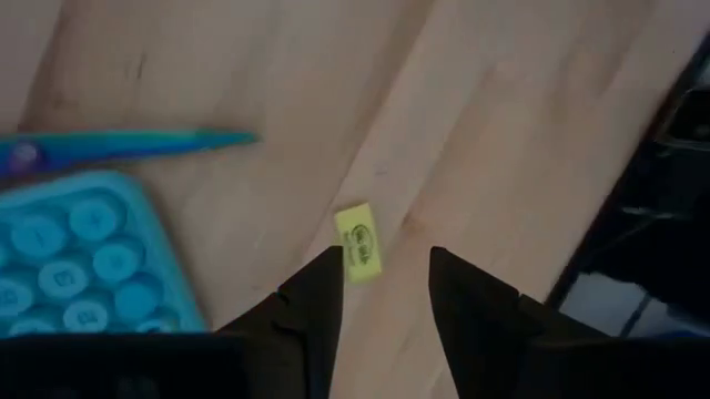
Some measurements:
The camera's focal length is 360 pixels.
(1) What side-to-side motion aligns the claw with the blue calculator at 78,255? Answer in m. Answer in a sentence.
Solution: The lateral offset of the blue calculator at 78,255 from the gripper fingertips is 0.126 meters to the left.
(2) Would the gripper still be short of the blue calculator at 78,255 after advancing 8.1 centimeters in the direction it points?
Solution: No
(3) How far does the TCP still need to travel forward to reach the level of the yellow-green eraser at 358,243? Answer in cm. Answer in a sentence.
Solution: In the pointing direction, the distance still to close between the jaws and the yellow-green eraser at 358,243 is 10.0 centimeters.
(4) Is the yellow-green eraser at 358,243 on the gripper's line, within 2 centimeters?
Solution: No
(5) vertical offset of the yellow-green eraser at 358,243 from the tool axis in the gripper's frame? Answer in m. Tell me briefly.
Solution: Shift 0.042 meters down.
